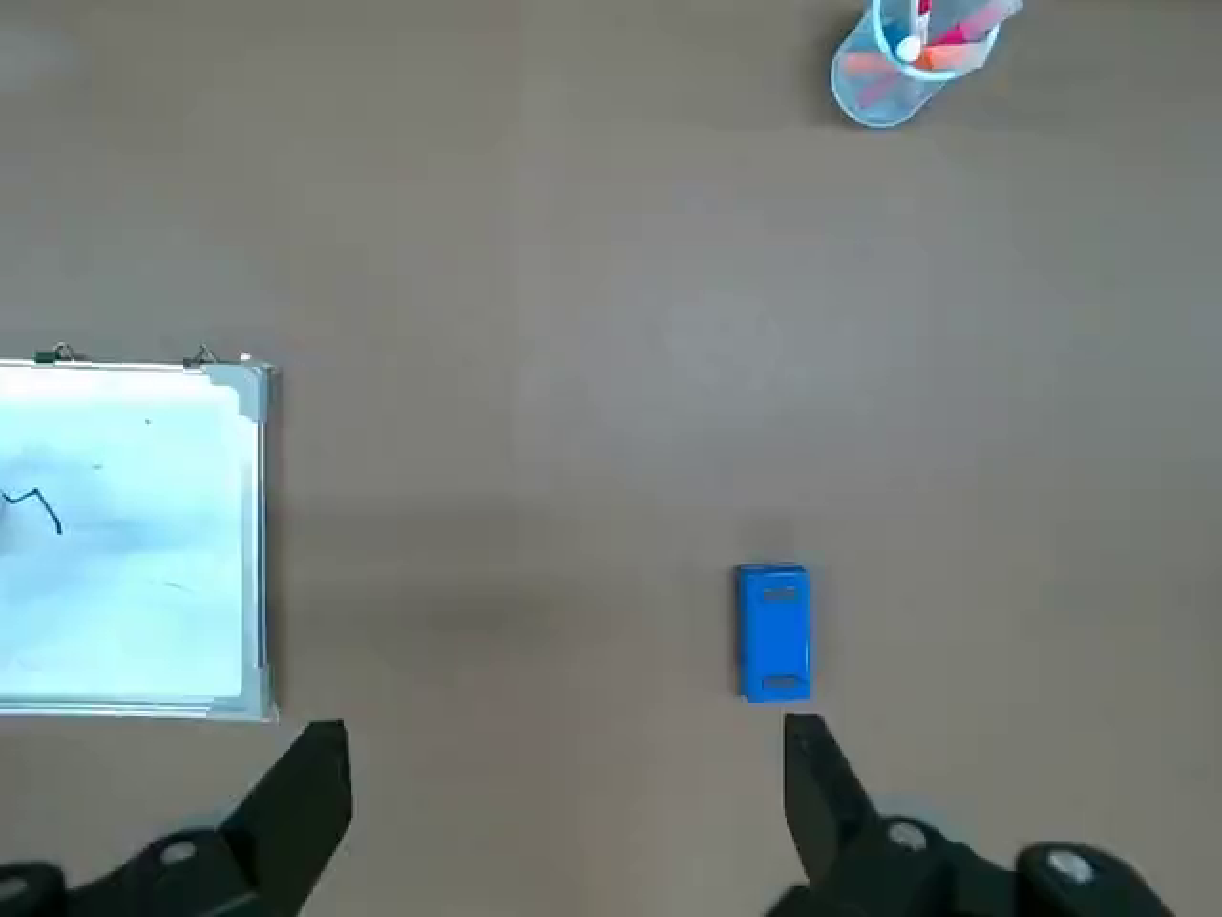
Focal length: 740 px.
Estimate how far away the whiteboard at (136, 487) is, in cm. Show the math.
True size: about 29.1 cm
Edges: (136, 365), (136, 713)
Size in pixels = 713 - 365 = 348 px
Depth = focal length * true size / size in pixels = 740 * 29.1 / 348 = 61.9 cm
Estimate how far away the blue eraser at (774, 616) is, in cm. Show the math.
True size: about 11.0 cm
Edges: (773, 565), (776, 699)
Size in pixels = sqrt((776 - 773)^2 + (699 - 565)^2) = 134 px
Depth = focal length * true size / size in pixels = 740 * 11.0 / 134 = 60.7 cm
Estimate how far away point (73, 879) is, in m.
0.634
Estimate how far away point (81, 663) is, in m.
0.615
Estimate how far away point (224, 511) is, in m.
0.607
